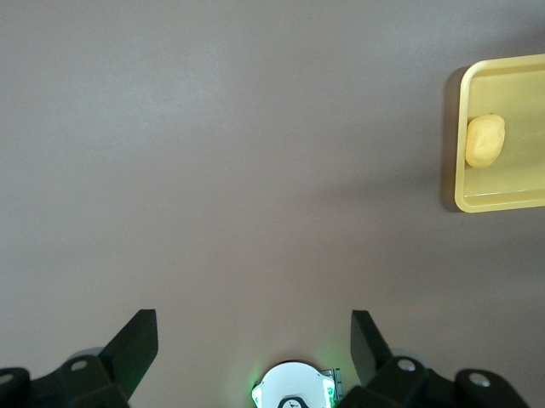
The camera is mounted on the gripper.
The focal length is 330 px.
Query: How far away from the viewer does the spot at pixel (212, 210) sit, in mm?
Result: about 636mm
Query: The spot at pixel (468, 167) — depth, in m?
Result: about 0.611m
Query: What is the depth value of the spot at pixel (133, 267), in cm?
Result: about 67.3cm
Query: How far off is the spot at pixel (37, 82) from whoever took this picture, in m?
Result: about 0.574m
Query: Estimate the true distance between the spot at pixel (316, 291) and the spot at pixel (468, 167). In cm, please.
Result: about 37.9cm
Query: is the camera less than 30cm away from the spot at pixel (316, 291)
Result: no
